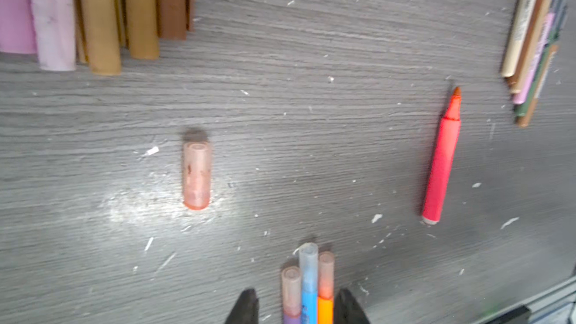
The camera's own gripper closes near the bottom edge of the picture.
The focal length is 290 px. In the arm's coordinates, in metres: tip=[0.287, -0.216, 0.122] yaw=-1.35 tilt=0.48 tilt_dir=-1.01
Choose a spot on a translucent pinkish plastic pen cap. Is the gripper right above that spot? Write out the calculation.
Translucent pinkish plastic pen cap: pixel (197, 150)
Going straight down, the gripper lands at: (216, 178)
Offset right in the picture: about -0.012 m
Offset up in the picture: about 0.024 m
Picture right, in the arm's axes = (cos(yaw), sin(yaw)) = (cos(-1.35), sin(-1.35)) = (0.219, -0.976)
Picture up, in the arm's axes = (-sin(yaw), cos(yaw)) = (0.976, 0.219)
Move = offset right * picture right + offset up * picture up = -0.012 * (0.219, -0.976) + 0.024 * (0.976, 0.219) = (0.021, 0.017) m
Target = tip + move = (0.287, -0.216) + (0.021, 0.017) = (0.308, -0.199) m
Distance to move = sqrt(0.021^2 + 0.017^2) = 0.027 m
Lined up (within 0.02 m)? 0.027 >= 0.02, so no
